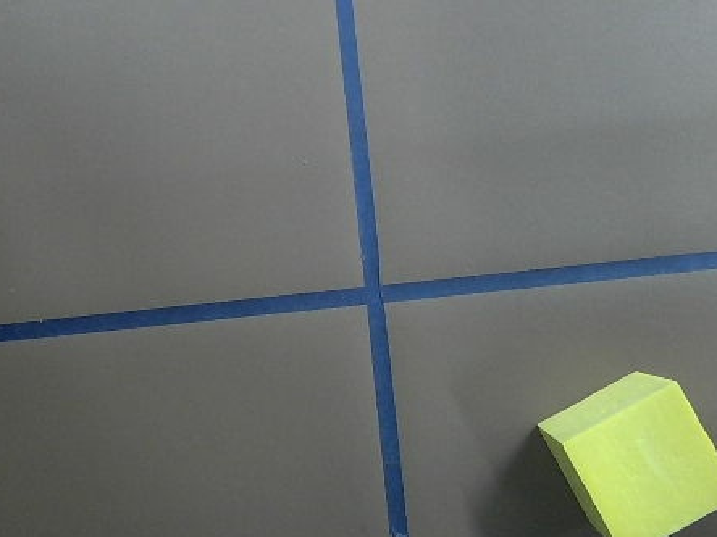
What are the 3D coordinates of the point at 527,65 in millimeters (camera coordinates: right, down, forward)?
(95, -115, 426)

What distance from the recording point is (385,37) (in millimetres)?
429

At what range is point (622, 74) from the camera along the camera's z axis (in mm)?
424

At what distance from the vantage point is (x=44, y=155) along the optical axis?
0.429m

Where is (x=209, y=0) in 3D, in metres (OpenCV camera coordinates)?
(-0.086, -0.155, 0.432)

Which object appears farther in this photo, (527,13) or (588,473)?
(527,13)

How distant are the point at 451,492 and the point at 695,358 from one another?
0.497 ft

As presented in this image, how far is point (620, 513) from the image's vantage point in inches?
13.79

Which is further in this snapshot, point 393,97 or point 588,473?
point 393,97

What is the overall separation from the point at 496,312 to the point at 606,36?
16.8 centimetres

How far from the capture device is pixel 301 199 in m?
0.424

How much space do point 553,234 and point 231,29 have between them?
0.217 m

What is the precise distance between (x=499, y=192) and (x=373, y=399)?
135 millimetres

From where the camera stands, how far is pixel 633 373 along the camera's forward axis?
16.28 inches

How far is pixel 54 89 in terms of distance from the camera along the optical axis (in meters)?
0.431

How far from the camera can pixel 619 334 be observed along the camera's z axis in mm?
415

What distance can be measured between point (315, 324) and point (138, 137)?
14.8cm

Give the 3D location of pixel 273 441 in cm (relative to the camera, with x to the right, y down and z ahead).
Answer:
(-4.7, 9.6, 41.6)

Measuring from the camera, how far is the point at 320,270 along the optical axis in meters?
0.421

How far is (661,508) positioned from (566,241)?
0.146 meters
